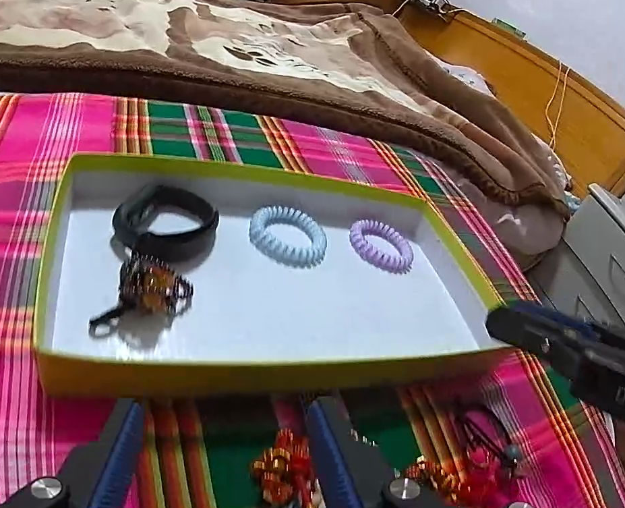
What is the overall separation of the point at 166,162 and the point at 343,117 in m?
0.405

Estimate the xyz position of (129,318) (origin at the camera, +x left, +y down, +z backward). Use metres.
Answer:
(0.087, 0.030, -0.184)

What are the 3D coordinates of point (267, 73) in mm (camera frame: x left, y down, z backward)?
(78, -377, -804)

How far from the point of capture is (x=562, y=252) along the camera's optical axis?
931mm

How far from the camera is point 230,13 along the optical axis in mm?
1338

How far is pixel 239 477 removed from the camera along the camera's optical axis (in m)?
0.151

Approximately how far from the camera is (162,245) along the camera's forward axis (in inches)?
8.27

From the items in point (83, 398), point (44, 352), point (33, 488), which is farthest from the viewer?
point (83, 398)

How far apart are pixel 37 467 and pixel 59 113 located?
0.308 meters

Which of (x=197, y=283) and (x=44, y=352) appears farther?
(x=197, y=283)

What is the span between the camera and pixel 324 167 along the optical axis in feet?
1.295

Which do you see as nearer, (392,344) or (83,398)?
(83,398)

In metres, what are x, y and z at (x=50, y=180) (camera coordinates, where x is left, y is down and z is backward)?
(0.174, -0.055, -0.239)

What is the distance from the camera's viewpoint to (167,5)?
1.097m

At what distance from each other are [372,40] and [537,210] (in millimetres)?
1017

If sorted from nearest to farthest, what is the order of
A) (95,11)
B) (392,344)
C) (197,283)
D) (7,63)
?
(197,283) → (392,344) → (7,63) → (95,11)

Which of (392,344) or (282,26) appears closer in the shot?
(392,344)

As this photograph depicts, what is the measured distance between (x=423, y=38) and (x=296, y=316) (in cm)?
202.1

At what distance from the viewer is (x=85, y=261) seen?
0.654 ft

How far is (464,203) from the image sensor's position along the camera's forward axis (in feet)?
1.539

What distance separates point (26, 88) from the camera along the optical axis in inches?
15.72

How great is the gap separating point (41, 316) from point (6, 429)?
50 millimetres

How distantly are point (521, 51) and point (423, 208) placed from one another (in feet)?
5.011
